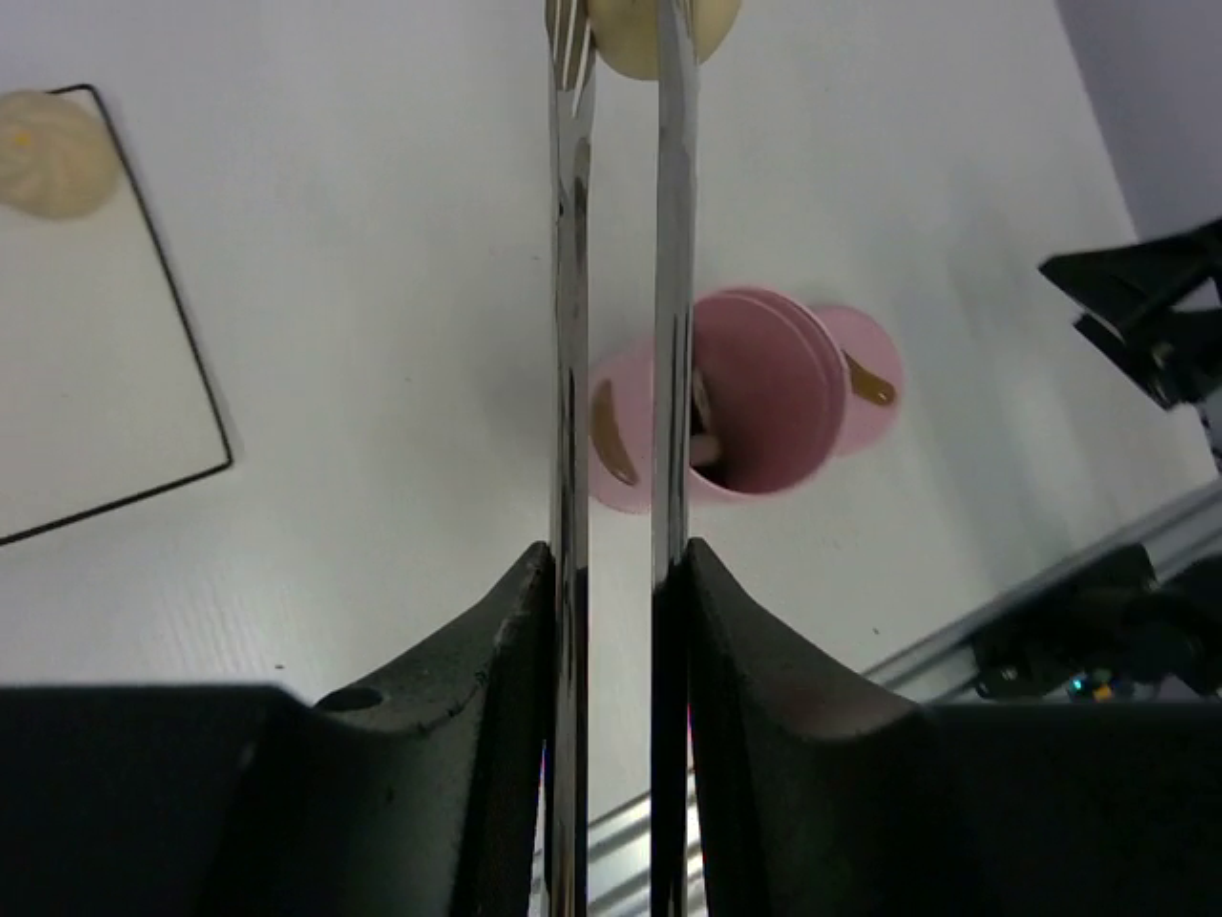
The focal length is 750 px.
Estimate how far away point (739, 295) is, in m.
0.360
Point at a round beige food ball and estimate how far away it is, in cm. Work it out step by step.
Location: (62, 167)
Endpoints: (61, 98), (61, 216)
Size in pixels = 216 - 98 = 118 px
True size ≈ 6.1 cm
Distance = focal length · true size / size in pixels = 750 · 6.1 / 118 = 38.8 cm
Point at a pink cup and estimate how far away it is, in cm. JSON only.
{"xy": [770, 362], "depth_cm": 40.7}
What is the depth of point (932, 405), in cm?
58.4
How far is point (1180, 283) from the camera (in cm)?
40.5
